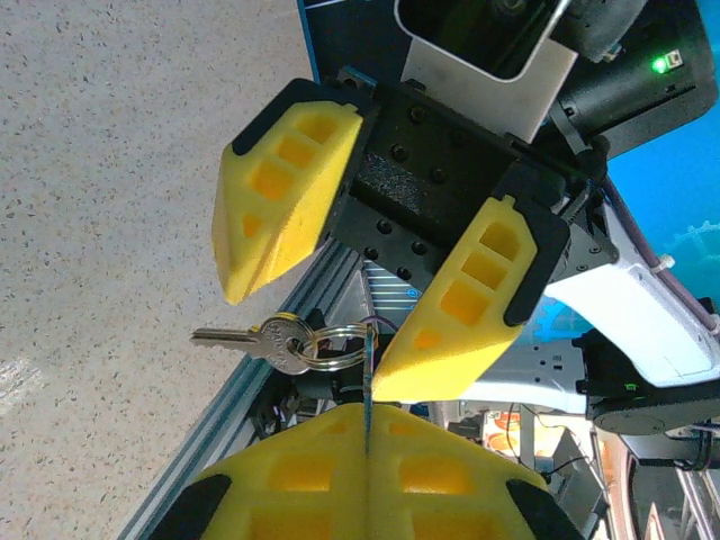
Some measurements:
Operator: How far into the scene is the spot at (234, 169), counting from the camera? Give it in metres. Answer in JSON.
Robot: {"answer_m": 0.116}
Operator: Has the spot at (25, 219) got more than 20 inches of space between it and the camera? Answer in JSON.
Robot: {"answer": false}
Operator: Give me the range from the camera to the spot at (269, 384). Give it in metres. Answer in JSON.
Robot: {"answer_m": 0.514}
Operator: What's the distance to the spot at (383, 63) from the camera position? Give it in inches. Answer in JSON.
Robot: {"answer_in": 25.4}
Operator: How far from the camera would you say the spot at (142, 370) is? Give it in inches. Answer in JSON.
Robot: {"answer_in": 13.6}
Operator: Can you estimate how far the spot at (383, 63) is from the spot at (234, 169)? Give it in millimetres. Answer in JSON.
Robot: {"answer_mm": 601}
